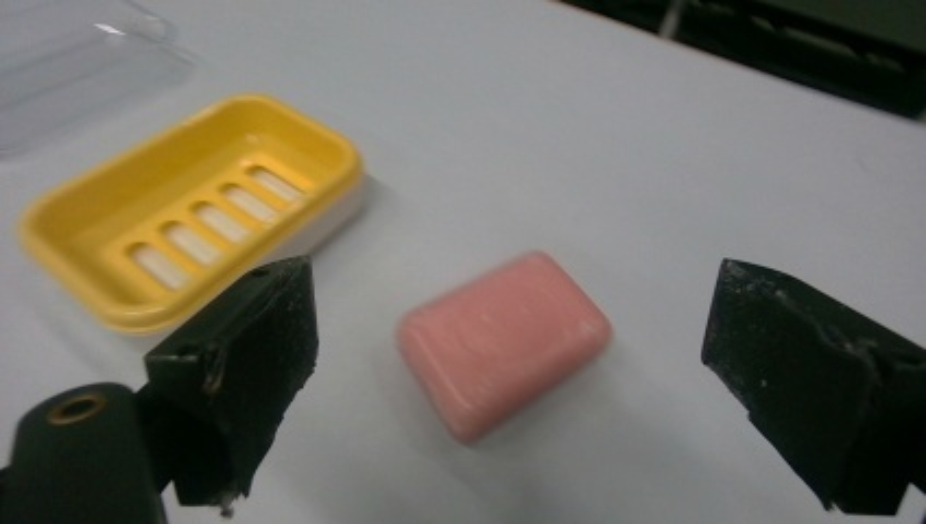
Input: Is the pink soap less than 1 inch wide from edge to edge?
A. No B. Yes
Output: A
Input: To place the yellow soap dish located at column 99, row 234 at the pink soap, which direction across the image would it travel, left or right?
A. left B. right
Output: B
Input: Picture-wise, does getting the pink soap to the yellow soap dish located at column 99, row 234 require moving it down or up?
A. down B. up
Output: B
